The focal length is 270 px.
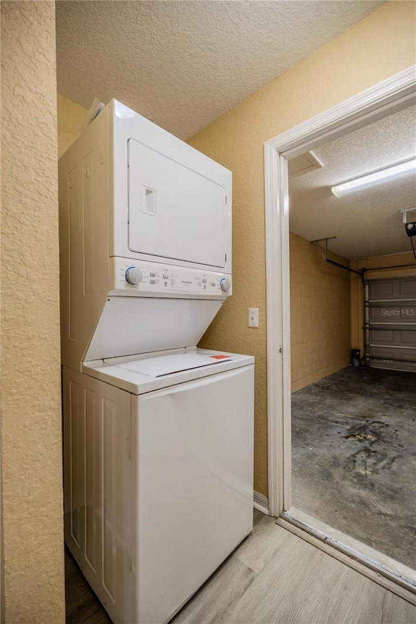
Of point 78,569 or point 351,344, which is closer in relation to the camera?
point 78,569

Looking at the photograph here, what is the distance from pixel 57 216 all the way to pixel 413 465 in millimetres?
2894

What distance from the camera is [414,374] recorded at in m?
5.45

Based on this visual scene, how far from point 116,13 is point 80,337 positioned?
4.81ft

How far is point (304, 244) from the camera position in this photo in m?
4.52

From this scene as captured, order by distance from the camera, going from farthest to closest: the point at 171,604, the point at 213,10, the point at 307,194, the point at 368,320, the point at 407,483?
the point at 368,320 > the point at 307,194 > the point at 407,483 > the point at 213,10 > the point at 171,604

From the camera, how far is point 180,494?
1.04 meters

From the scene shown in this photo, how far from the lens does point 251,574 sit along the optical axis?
3.99 ft

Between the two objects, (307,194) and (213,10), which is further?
(307,194)

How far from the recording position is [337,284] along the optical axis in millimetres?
5777

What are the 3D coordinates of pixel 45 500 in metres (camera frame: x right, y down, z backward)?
(-0.46, 0.53, -0.76)

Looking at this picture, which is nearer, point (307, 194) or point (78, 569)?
point (78, 569)

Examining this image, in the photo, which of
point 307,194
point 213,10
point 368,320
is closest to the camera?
point 213,10

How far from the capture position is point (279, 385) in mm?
1559

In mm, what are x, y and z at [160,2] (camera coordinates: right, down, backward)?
(-205, -1349, -1174)

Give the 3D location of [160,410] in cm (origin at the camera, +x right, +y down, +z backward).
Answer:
(-17, 35, -96)

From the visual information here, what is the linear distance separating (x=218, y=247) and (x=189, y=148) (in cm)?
48

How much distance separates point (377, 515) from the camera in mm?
1606

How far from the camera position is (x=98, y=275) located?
3.43ft

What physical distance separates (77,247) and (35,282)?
0.50 meters

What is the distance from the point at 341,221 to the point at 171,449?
389 centimetres

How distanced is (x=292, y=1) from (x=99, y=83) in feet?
3.57

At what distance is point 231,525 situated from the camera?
128cm
